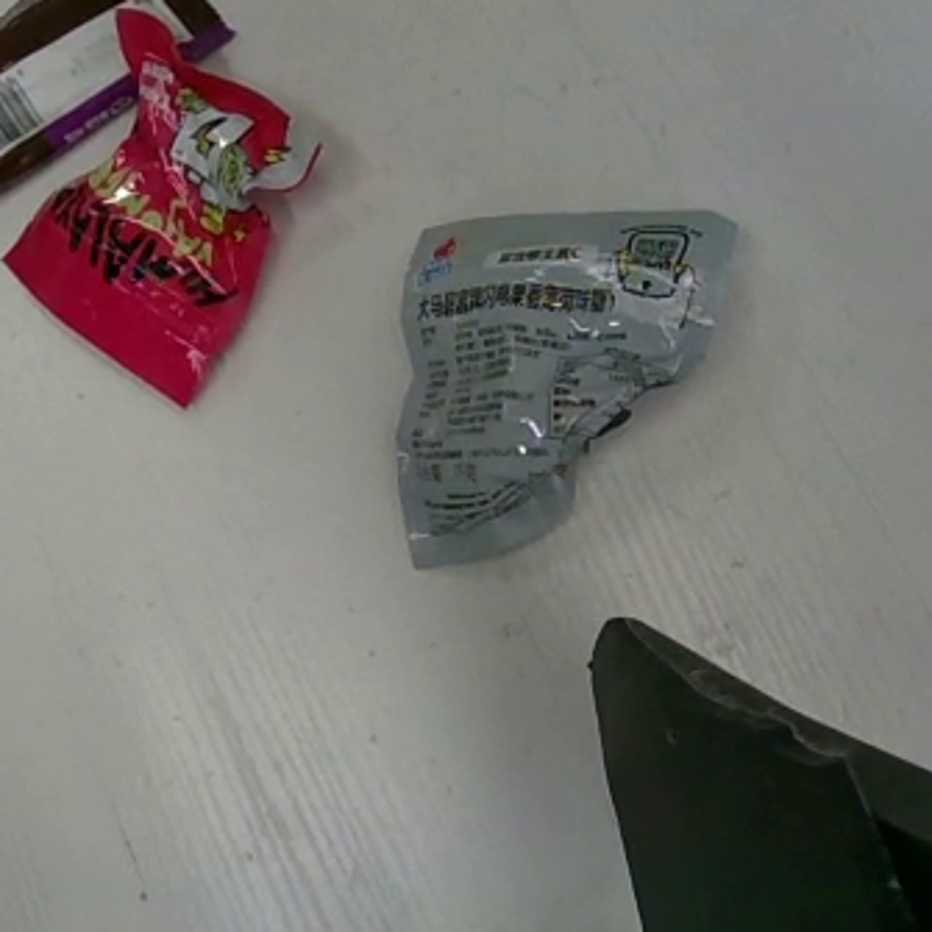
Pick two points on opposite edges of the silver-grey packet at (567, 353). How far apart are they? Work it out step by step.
Physical span: about 8.1 cm
Edge pixels: (567, 215), (567, 513)
Apparent span = 513 - 215 = 298 px
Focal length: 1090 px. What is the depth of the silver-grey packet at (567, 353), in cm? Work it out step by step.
Distance = focal length * physical span / apparent span = 1090 * 8.1 / 298 = 29.6 cm
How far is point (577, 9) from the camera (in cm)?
32.1
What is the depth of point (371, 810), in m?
0.307
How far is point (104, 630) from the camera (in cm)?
33.4
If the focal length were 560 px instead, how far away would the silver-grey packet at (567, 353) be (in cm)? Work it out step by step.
Distance = focal length * physical span / apparent span = 560 * 8.1 / 298 = 15.2 cm
